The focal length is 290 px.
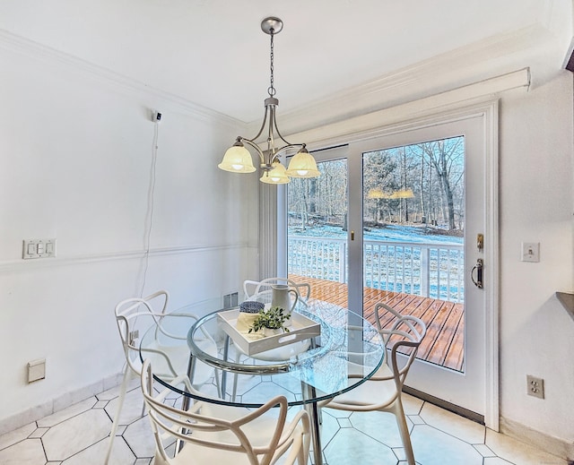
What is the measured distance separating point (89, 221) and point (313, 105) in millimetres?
2137

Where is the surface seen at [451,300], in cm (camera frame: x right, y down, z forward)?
(123, 51, 213)

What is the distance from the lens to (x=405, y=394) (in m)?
2.18

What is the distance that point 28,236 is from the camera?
1.86m

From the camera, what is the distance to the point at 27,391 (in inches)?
73.4

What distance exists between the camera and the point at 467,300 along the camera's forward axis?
1935mm

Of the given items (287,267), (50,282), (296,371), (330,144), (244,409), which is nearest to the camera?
(296,371)

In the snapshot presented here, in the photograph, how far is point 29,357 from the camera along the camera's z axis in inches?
74.0

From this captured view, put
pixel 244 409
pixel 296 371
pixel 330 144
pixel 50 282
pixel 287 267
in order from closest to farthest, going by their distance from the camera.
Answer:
pixel 296 371, pixel 244 409, pixel 50 282, pixel 330 144, pixel 287 267

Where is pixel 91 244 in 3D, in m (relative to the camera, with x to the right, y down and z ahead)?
(-1.47, 0.09, 2.15)

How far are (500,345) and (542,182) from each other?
1015mm

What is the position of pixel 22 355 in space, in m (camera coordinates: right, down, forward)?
(-1.71, 0.80, 1.85)

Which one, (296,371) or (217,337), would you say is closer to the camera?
(296,371)

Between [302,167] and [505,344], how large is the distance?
166cm

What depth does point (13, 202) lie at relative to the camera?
1.81 m

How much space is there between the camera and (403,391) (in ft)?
7.25

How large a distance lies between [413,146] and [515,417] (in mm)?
1896

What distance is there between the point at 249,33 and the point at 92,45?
3.42 feet

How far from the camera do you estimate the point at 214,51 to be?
1.90 meters

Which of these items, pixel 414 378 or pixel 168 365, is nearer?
pixel 168 365

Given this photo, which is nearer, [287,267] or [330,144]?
[330,144]

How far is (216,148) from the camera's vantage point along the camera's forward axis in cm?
304

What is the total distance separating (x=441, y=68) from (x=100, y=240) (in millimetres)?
2776
